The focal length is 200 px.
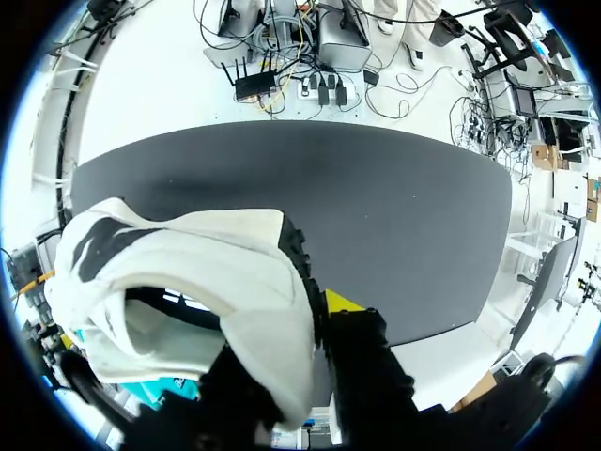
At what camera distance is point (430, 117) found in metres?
0.920

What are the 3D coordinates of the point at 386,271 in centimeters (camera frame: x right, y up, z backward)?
(12.9, -8.0, -29.0)

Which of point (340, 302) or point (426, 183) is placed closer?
point (340, 302)

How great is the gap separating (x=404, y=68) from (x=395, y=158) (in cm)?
116.3

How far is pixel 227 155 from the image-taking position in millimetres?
253

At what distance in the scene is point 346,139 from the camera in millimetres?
250

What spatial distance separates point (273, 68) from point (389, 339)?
1135 mm

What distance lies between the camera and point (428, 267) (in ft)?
0.952

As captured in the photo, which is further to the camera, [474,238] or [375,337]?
[474,238]

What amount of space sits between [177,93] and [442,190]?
55.15 inches

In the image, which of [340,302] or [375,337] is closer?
[375,337]

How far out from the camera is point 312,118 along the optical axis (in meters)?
0.832

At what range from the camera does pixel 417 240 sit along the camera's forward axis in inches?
11.01

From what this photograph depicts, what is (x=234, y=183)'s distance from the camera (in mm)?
261

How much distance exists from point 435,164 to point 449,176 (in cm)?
3.6

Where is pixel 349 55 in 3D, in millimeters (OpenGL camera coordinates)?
(198, 734, -638)

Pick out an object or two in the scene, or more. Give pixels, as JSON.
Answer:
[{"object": "heel collar", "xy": [234, 272]}]

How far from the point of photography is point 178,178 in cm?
25.8
